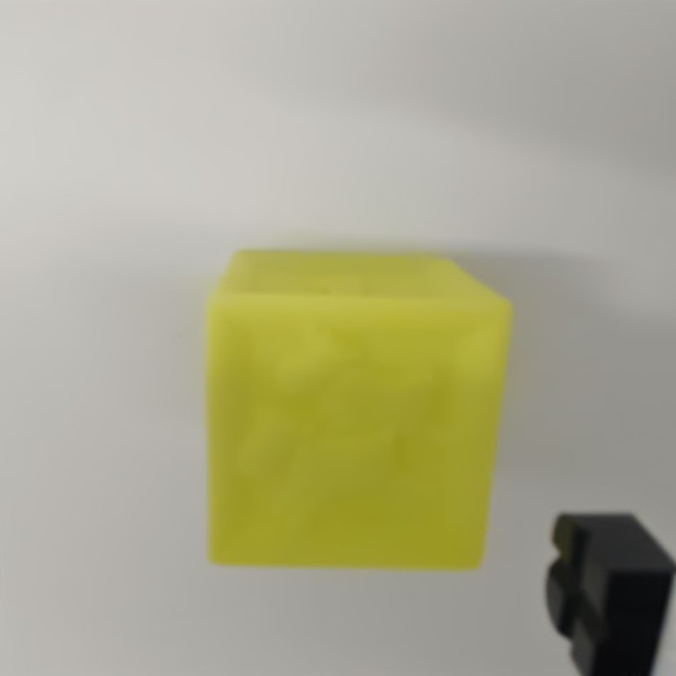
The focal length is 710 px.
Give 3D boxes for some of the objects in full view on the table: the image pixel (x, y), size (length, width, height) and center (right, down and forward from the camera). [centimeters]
yellow cube: [355, 399]; [5.5, 5.3, 5.3]; [0.1, 1.2, 15.7] cm

